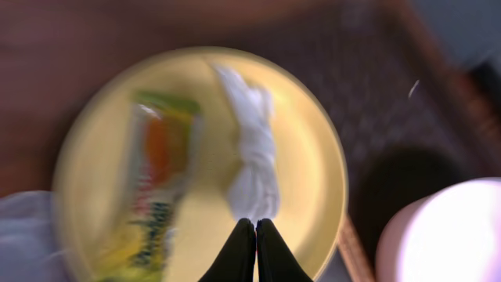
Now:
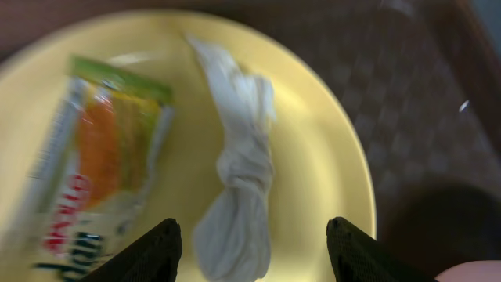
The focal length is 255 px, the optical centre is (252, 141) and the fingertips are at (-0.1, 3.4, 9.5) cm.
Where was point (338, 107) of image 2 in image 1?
[316, 103]
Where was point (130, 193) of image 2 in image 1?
[181, 174]
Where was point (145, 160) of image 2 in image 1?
[187, 151]
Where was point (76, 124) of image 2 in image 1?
[142, 134]
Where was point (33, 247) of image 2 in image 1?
[125, 212]
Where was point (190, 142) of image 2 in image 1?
[215, 137]
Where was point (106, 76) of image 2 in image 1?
[157, 101]
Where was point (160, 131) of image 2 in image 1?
[195, 132]
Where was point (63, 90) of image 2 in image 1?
[131, 113]
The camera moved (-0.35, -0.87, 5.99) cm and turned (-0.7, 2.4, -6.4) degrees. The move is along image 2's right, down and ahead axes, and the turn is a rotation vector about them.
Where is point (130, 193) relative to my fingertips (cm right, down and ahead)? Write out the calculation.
Same point in image 1: (181, 174)
Lens distortion: small
With the camera's turn undone = (181, 174) rotated by (0.7, -2.4, 6.4) degrees = (166, 162)
Shift in x = 166 - 130 = 36 px
Pixels from centre = 166 - 252 = -86 px
Depth = (focal length * move right - pixels from centre * move ahead) / shift = (255 * (-0.35) - (-86) * 5.99) / 36 = (-89.25 - (-515.14)) / 36 = 425.89 / 36 = 11.8 cm
Right of the camera = (x - centre x) * depth / focal length = (130 - 252) * 11.8 / 255 = -5.6 cm
Down from the camera = (y - centre y) * depth / focal length = (193 - 141) * 11.8 / 255 = 2.4 cm
From the fingertips = (right, down, depth) - fingertips = (-5.6, 2.4, 11.8) - (-0.1, 3.4, 9.5) = (-5.5, -1.0, 2.3) cm
Between the fingers? no
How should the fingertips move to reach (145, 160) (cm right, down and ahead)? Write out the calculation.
Same point in image 1: (187, 151)
Lens distortion: small
With the camera's turn undone = (187, 151) rotated by (0.7, -2.4, 6.4) degrees = (175, 140)
Shift in x = 175 - 145 = 30 px
Pixels from centre = 175 - 252 = -77 px
Depth = (focal length * move right - pixels from centre * move ahead) / shift = (255 * (-0.35) - (-77) * 5.99) / 30 = (-89.25 - (-461.23)) / 30 = 371.98 / 30 = 12.4 cm
Right of the camera = (x - centre x) * depth / focal length = (145 - 252) * 12.4 / 255 = -5.2 cm
Down from the camera = (y - centre y) * depth / focal length = (160 - 141) * 12.4 / 255 = 0.9 cm
From the fingertips = (right, down, depth) - fingertips = (-5.2, 0.9, 12.4) - (-0.1, 3.4, 9.5) = (-5.1, -2.5, 2.9) cm
Between the fingers? no
